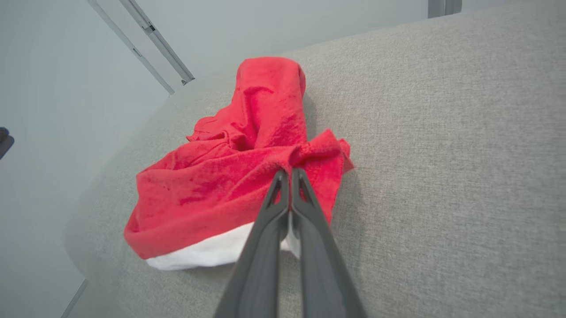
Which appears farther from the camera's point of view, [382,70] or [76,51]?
[76,51]

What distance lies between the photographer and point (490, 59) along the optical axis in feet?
0.63

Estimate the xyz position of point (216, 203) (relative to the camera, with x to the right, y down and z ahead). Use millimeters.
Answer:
(-48, 33, 160)

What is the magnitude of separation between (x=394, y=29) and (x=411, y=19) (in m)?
0.33

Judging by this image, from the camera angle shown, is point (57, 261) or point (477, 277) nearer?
point (477, 277)

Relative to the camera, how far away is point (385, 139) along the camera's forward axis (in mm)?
184

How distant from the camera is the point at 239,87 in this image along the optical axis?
0.22 metres

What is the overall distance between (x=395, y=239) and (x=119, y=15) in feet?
3.69

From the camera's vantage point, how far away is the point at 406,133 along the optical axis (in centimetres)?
18.0

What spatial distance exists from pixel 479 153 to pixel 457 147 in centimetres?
1.4

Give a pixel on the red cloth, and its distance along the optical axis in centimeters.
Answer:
(230, 176), 15.8 centimeters

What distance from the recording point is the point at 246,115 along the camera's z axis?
7.90 inches

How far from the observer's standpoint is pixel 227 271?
185 mm

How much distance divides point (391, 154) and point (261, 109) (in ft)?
0.38

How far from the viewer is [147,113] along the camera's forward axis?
2.912 ft

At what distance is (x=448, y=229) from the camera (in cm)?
13.0

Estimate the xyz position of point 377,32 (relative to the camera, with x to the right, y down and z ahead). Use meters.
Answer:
(0.151, -0.197, 0.331)

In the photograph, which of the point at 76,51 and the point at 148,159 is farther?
the point at 76,51
